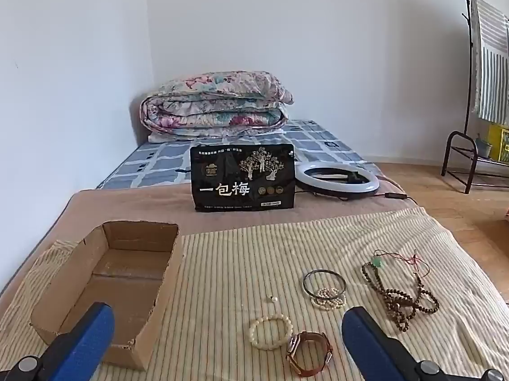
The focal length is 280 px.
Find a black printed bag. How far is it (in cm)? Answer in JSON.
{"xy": [243, 177], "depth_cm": 62.1}
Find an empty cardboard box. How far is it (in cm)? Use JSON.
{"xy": [115, 286], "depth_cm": 43.4}
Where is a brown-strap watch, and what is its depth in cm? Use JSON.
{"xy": [310, 352], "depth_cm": 31.9}
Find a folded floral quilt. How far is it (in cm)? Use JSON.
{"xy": [214, 100], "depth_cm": 123.7}
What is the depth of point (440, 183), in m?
1.527
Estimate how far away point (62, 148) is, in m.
0.689
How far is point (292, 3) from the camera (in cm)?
128.3
